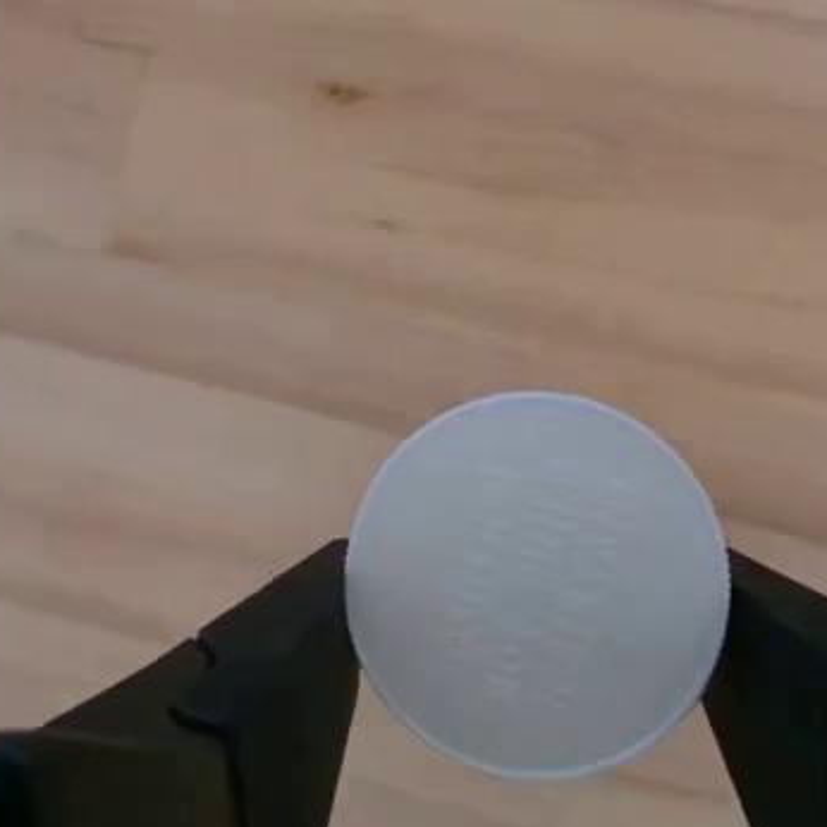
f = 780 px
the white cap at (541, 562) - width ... 4.4 cm
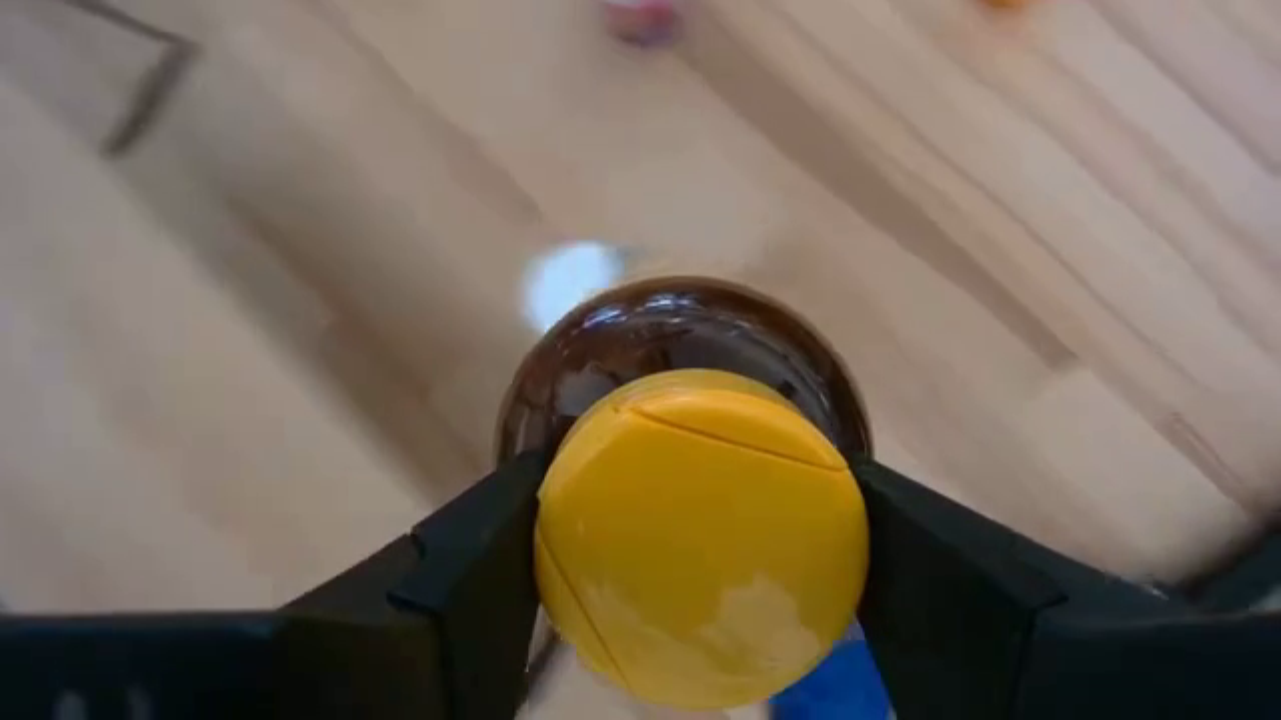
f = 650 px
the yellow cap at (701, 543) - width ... 4.7 cm
